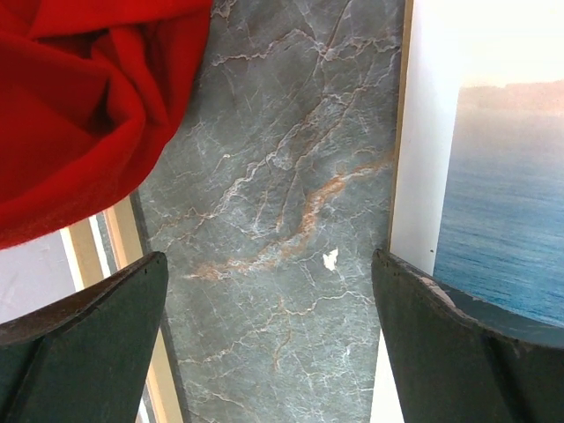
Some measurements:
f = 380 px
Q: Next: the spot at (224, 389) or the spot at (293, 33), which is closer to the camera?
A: the spot at (293, 33)
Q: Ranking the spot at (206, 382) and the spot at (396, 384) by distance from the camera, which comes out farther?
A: the spot at (206, 382)
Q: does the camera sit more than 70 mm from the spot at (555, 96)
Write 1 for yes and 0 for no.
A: 1
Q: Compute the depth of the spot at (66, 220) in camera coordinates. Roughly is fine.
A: 111 mm
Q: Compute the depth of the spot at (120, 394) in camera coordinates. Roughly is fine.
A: 101 mm
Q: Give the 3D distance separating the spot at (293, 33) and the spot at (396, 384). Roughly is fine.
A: 132 mm
